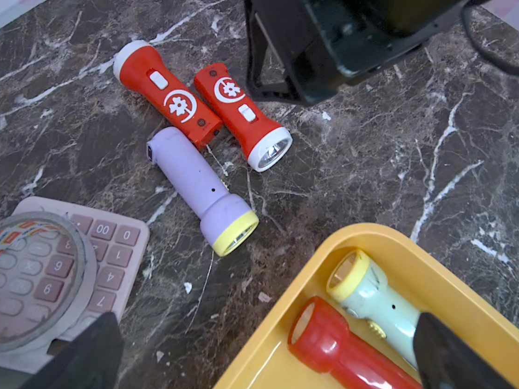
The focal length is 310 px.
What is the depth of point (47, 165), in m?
0.303
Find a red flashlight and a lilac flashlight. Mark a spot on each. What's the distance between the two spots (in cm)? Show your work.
Red flashlight: at (141, 72), depth ≈ 30.4 cm
Lilac flashlight: at (228, 224), depth ≈ 25.3 cm
Difference in the image plane ≈ 15.7 cm
Depth difference = 30.4 - 25.3 = 5.1 cm
Straight-line distance = √(difference in the image plane² + depth difference²) = √(15.7² + 5.1²) = 16.5 cm
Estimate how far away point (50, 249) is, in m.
0.259
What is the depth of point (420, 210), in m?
0.321
